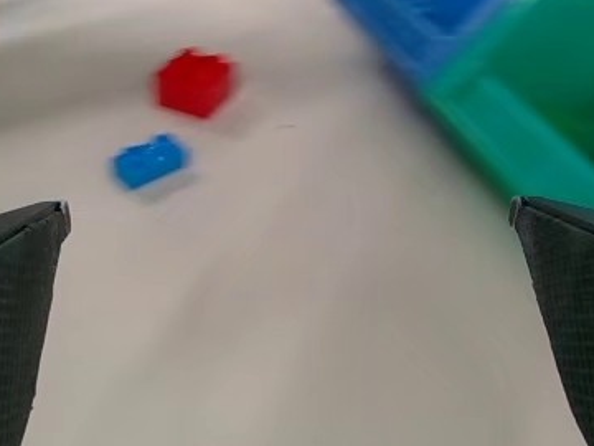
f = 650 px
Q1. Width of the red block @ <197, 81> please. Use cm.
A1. About 3.7 cm.

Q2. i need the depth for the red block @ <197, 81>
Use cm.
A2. About 31.4 cm.

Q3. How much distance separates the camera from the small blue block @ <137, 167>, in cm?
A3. About 27.0 cm.

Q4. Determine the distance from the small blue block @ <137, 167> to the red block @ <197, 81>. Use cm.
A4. About 6.4 cm.

